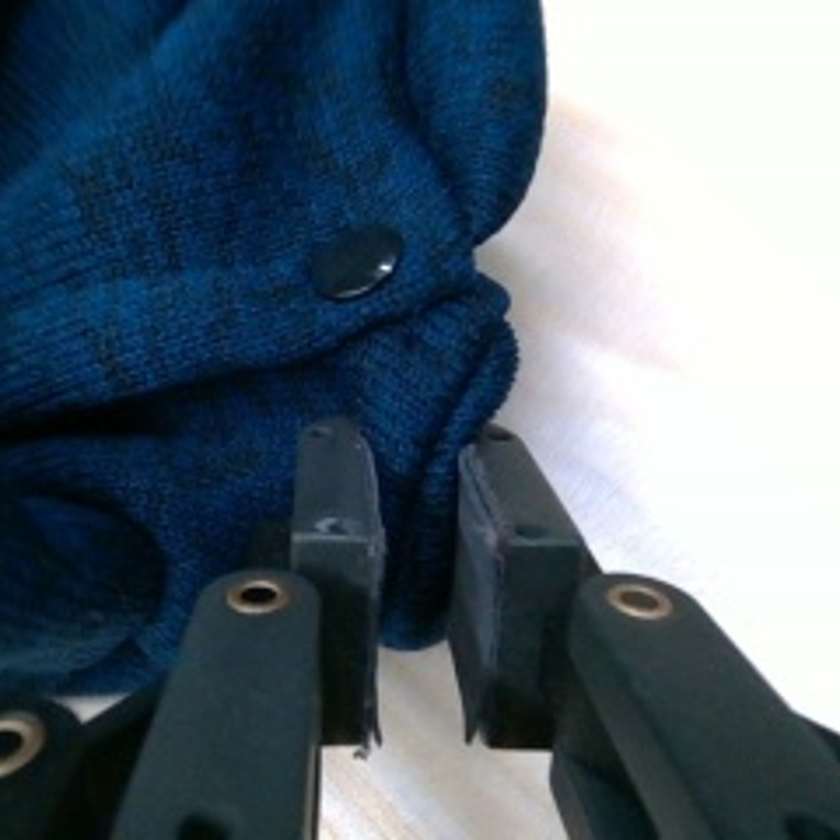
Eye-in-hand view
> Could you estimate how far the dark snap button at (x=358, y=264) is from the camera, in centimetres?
9.5 centimetres.
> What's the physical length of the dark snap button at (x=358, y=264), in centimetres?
1.2 centimetres.
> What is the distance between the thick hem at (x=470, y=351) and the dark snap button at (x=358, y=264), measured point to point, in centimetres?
1.8 centimetres.
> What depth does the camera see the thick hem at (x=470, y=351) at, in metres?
0.096 metres.
